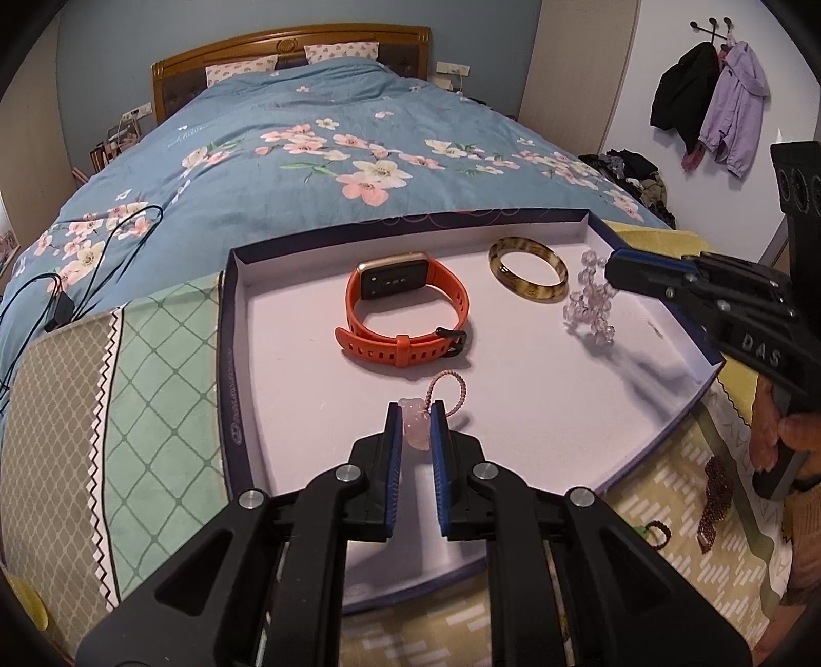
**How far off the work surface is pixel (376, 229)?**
about 0.9 in

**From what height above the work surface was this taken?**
about 5.4 in

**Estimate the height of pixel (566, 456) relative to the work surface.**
about 0.0 in

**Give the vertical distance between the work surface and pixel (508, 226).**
about 0.6 in

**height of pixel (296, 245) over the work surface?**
about 0.9 in

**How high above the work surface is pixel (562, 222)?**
about 0.6 in

